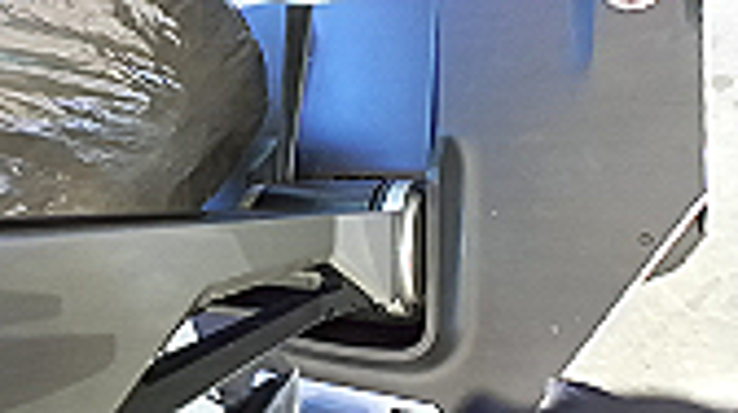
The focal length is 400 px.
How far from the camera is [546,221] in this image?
0.343 meters

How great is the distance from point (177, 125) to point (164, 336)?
0.188 metres

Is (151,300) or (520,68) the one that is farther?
(520,68)

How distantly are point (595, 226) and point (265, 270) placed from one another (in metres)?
0.279

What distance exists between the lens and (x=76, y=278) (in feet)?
0.410

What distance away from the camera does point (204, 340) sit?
0.190 metres

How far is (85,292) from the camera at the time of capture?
12.7cm

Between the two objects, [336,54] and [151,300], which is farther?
[336,54]

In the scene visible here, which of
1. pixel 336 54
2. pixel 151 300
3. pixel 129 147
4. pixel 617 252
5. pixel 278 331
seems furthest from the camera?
pixel 336 54

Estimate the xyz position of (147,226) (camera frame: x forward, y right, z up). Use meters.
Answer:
(0.148, -0.082, -0.007)

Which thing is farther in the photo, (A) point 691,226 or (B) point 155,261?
(A) point 691,226

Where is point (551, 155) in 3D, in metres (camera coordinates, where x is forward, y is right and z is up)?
(0.346, 0.160, 0.045)

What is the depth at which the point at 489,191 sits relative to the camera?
0.369 metres

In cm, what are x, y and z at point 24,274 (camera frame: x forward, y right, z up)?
(11.3, -9.7, -1.9)

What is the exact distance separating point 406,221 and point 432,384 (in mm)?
156

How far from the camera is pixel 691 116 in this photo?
322 mm

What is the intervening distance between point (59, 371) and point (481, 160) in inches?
13.07

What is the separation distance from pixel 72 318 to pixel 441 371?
1.024 ft

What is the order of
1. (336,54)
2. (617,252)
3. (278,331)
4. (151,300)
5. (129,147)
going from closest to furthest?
1. (151,300)
2. (278,331)
3. (129,147)
4. (617,252)
5. (336,54)

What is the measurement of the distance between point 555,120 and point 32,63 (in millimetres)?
379

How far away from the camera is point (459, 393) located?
36.3 centimetres

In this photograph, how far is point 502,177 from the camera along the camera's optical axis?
0.362 metres

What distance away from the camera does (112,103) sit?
256 millimetres
